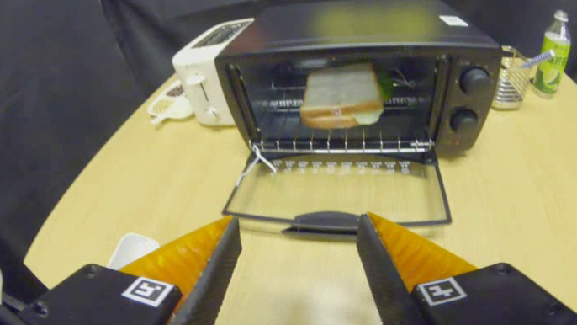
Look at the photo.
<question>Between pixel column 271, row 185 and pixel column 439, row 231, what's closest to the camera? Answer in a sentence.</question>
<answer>Measured from the camera, the closer of pixel column 271, row 185 and pixel column 439, row 231 is pixel column 439, row 231.</answer>
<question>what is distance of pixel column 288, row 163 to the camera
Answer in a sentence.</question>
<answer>From where the picture was taken, pixel column 288, row 163 is about 387 mm away.</answer>
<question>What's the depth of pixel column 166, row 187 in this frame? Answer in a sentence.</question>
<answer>Pixel column 166, row 187 has a depth from the camera of 387 mm.</answer>
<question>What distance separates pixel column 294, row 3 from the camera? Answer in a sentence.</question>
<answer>The z-distance from the camera to pixel column 294, row 3 is 559 mm.</answer>
